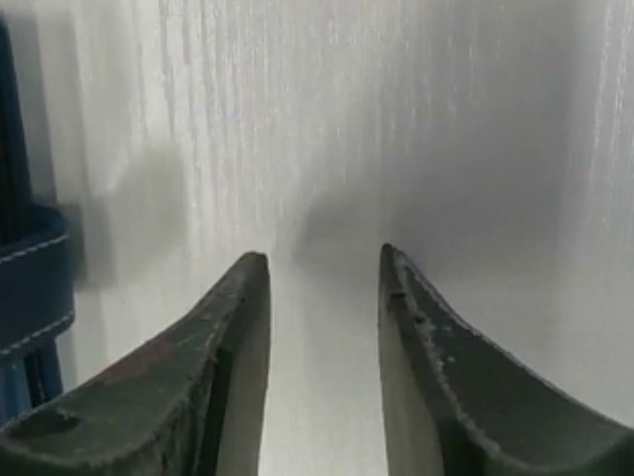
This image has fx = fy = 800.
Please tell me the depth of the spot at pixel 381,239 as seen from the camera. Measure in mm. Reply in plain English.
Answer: The z-distance from the camera to the spot at pixel 381,239 is 151 millimeters.
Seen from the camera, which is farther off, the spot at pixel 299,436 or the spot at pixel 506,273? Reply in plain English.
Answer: Of the two, the spot at pixel 299,436 and the spot at pixel 506,273, the farther is the spot at pixel 299,436.
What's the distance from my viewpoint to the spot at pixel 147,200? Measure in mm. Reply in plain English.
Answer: From where the picture was taken, the spot at pixel 147,200 is about 166 millimeters away.
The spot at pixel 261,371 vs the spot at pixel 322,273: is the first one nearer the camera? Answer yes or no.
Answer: yes
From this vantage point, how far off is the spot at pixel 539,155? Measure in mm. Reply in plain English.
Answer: The picture puts the spot at pixel 539,155 at a depth of 134 millimeters.
